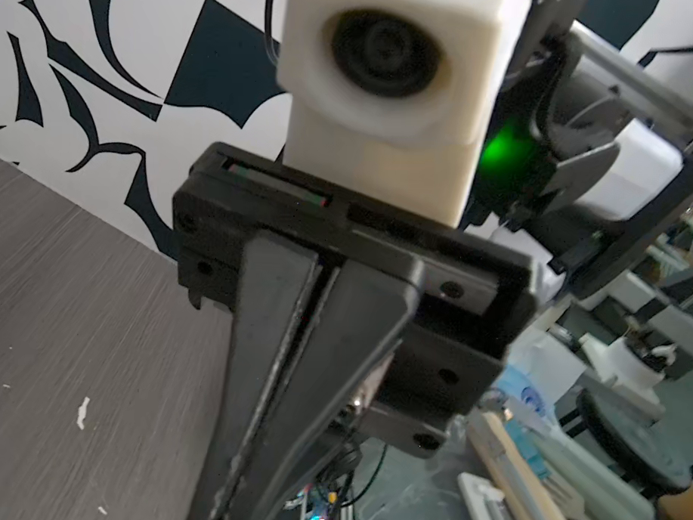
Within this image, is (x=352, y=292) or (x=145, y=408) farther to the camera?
(x=145, y=408)

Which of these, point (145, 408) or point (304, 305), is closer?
point (304, 305)

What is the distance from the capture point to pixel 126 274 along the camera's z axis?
598 millimetres

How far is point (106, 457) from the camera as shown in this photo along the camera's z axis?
40.9 cm

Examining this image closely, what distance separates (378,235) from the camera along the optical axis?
14.5 centimetres

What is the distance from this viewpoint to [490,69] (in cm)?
8.1

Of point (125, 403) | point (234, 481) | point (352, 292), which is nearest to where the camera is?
point (234, 481)

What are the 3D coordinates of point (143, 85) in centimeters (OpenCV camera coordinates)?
(-26.8, -21.6, 63.9)

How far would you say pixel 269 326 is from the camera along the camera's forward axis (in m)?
0.12

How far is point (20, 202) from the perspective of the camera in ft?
1.87

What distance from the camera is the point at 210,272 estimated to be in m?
0.17

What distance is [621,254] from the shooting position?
0.45 meters

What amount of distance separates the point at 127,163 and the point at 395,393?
63.7cm

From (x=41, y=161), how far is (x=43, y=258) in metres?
0.23

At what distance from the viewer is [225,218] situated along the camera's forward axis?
136mm

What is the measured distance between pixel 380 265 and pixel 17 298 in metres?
0.48

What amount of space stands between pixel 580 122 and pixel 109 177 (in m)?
0.63

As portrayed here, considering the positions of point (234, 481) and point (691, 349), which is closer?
point (234, 481)

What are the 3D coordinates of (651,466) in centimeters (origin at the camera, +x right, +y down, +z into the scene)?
(76.5, 51.4, 152.3)

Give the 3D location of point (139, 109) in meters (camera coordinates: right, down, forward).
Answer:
(-0.279, -0.191, 0.651)

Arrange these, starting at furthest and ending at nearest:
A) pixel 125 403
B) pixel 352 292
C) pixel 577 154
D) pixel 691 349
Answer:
pixel 691 349
pixel 125 403
pixel 577 154
pixel 352 292

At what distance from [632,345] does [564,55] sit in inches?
47.44

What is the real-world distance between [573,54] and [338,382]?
6.64 inches
